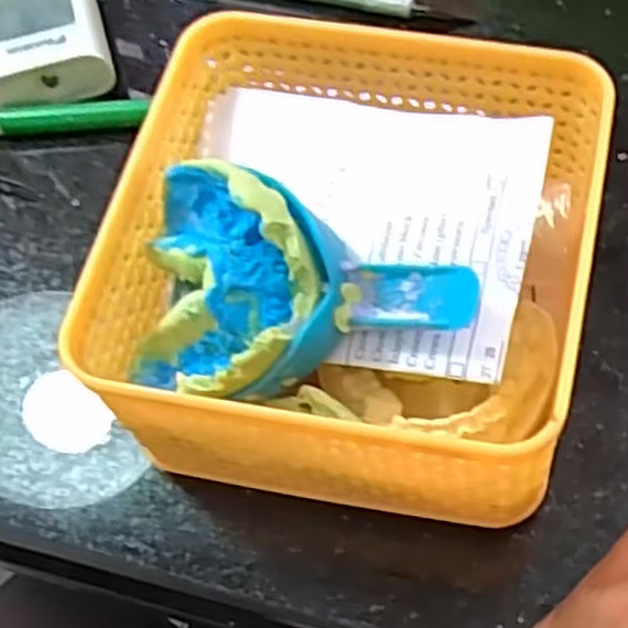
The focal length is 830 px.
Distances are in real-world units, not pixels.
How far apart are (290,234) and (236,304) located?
0.02 m

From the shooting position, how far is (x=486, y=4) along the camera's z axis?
35.9cm

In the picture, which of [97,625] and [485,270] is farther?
[97,625]

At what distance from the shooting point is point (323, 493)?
24.6 cm

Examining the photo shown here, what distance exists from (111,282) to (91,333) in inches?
0.63

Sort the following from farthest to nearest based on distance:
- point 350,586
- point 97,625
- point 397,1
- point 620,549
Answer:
point 97,625
point 397,1
point 350,586
point 620,549

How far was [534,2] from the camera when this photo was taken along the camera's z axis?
1.169 feet

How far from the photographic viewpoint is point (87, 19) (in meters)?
0.36

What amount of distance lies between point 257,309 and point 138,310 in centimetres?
4.9

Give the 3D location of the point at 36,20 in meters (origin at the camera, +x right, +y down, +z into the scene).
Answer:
(-0.100, -0.105, 0.360)

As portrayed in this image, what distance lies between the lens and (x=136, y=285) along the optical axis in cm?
25.8

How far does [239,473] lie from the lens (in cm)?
24.7

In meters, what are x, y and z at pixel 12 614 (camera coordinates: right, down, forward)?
(-0.187, 0.191, 0.528)

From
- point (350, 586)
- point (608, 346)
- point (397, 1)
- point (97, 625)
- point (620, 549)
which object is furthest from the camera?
point (97, 625)

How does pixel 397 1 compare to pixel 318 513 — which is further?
pixel 397 1

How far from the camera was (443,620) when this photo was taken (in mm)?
230

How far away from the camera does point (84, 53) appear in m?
0.35

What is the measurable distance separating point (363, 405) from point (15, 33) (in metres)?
0.21

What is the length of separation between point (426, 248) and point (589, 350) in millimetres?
73

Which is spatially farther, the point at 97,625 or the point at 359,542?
the point at 97,625

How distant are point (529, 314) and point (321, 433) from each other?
0.08 m

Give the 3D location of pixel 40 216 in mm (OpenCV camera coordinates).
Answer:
(-98, -32, 339)

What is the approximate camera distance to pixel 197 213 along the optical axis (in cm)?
25.7
